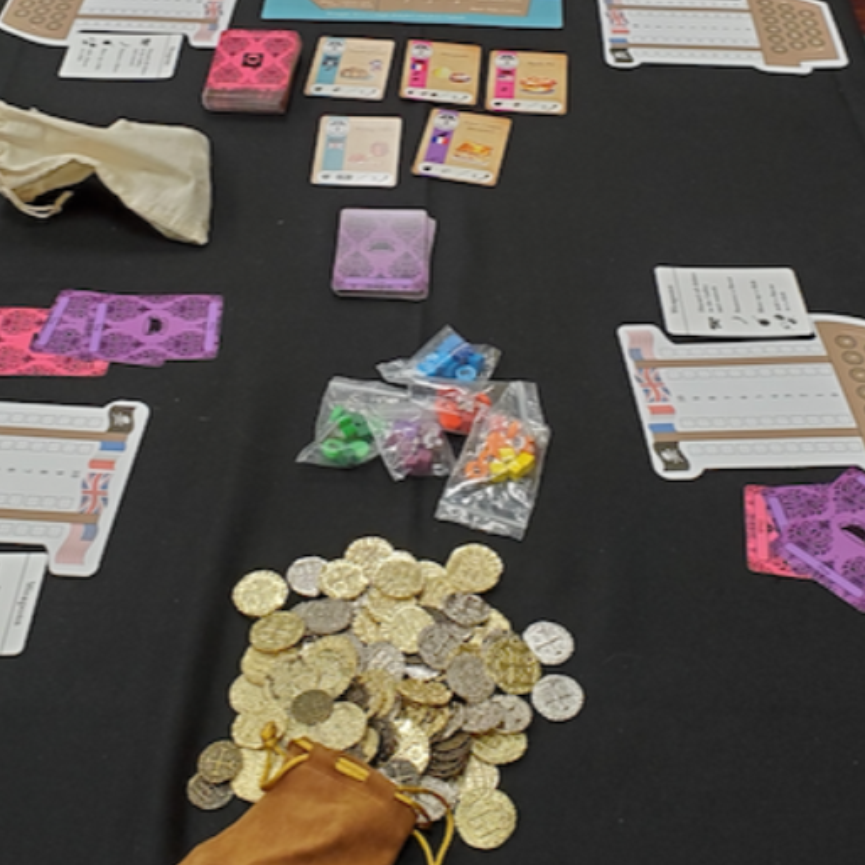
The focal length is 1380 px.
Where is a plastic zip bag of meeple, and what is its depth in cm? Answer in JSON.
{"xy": [499, 466], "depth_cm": 82.8}
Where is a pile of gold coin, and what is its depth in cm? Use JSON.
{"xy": [393, 678], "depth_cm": 74.6}
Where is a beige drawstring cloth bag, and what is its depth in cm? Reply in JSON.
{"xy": [108, 155], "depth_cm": 96.1}
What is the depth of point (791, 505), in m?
0.81
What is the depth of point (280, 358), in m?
0.89
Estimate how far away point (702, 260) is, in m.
0.95
